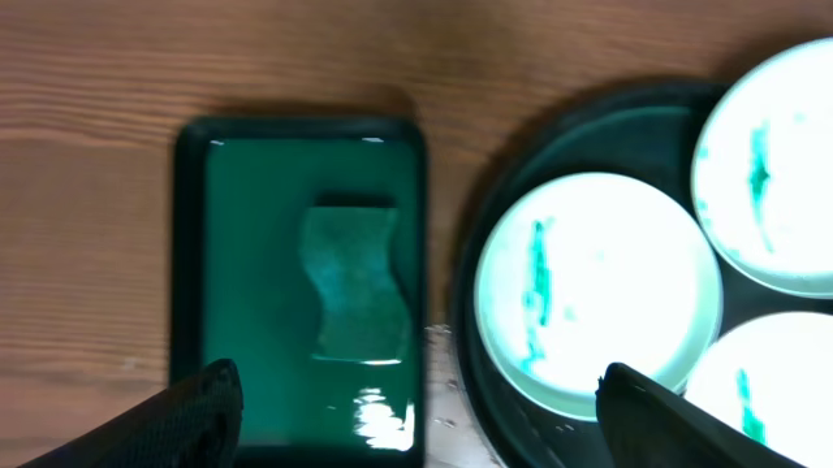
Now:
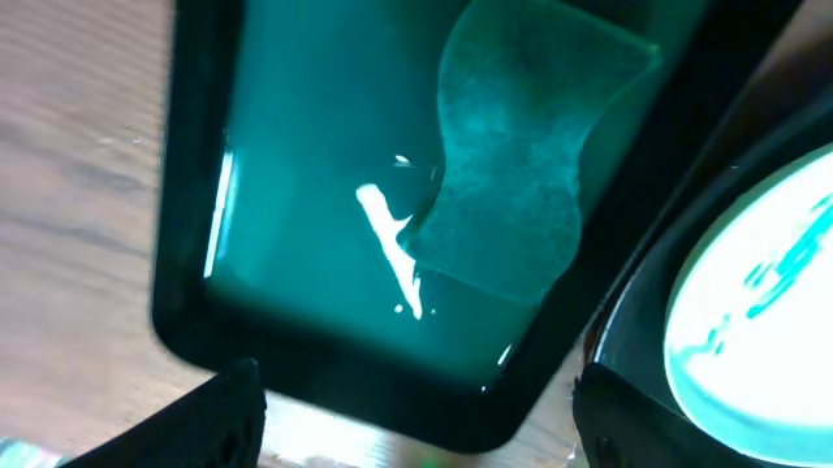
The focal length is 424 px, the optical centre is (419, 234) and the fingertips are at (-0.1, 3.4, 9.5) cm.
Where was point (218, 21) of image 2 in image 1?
[190, 268]
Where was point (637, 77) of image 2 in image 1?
[387, 223]
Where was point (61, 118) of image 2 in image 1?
[101, 355]
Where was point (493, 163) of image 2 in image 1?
[341, 289]
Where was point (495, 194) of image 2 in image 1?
[350, 304]
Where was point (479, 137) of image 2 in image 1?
[330, 277]
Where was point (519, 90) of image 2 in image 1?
[339, 248]
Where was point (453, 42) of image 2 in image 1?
[302, 239]
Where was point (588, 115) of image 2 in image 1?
[376, 246]
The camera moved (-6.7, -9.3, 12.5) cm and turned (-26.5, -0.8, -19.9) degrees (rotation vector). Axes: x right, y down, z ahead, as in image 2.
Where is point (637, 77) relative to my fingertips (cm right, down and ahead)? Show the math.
In image 1: (387, 223)
Lens distortion: small
Without the rotation = (387, 223) rotated by (26.5, 0.8, 19.9) degrees = (433, 2)
Shift in x = 433 - 637 = -204 px
Pixels from centre = 433 - 419 = 14 px
Depth = (focal length × move right - pixels from centre × move ahead) / shift = (424 × (-6.7) - 14 × 12.5) / (-204) = (-2840.8 - 175) / (-204) = -3015.8 / (-204) = 14.8 cm
Right of the camera ≈ 7.7 cm
Down from the camera ≈ -5.6 cm
Offset = (right, down, depth) - fingertips = (7.7, -5.6, 14.8) - (-0.1, 3.4, 9.5) = (7.8, -9.0, 5.3) cm
Between the fingers? no
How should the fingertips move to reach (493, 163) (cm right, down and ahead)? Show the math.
In image 1: (341, 289)
Lens distortion: small
Without the rotation = (341, 289) rotated by (26.5, 0.8, 19.9) degrees = (363, 60)
Shift in x = 363 - 493 = -130 px
Pixels from centre = 363 - 419 = -56 px
Depth = (focal length × move right - pixels from centre × move ahead) / shift = (424 × (-6.7) - (-56) × 12.5) / (-130) = (-2840.8 - (-700)) / (-130) = -2140.8 / (-130) = 16.5 cm
Right of the camera = (x - centre x) × depth / focal length = (493 - 419) × 16.5 / 424 = 2.9 cm
Down from the camera = (y - centre y) × depth / focal length = (163 - 234) × 16.5 / 424 = -2.8 cm
Offset = (right, down, depth) - fingertips = (2.9, -2.8, 16.5) - (-0.1, 3.4, 9.5) = (3.0, -6.2, 7.0) cm
Between the fingers? no
